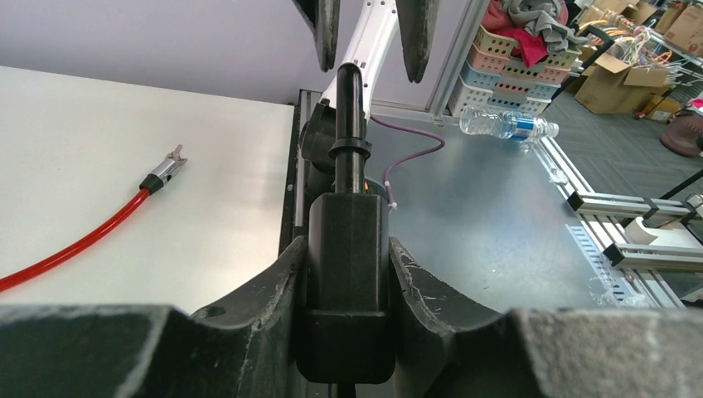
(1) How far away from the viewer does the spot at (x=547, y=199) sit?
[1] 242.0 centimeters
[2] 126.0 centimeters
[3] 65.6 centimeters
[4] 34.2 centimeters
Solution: 3
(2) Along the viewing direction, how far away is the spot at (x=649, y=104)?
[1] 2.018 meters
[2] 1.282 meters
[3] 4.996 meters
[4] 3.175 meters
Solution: 4
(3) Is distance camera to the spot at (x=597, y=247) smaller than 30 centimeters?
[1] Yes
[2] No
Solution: 2
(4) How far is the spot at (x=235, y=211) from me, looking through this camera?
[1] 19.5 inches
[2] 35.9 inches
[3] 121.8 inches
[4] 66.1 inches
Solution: 1
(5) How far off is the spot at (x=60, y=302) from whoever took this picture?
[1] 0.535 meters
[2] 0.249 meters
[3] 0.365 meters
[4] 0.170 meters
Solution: 3
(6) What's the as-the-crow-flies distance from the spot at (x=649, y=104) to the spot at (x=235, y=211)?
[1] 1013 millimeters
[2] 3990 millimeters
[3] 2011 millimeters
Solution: 2
